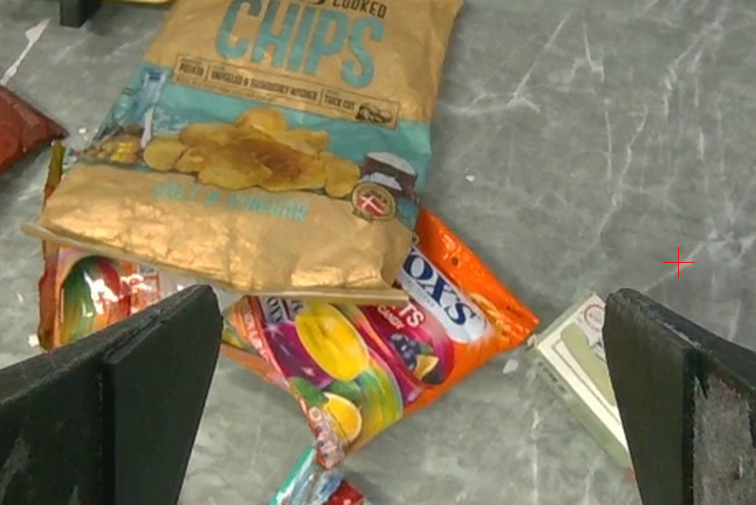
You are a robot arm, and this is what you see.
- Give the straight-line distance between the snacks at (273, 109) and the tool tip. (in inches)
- 12.6 inches.
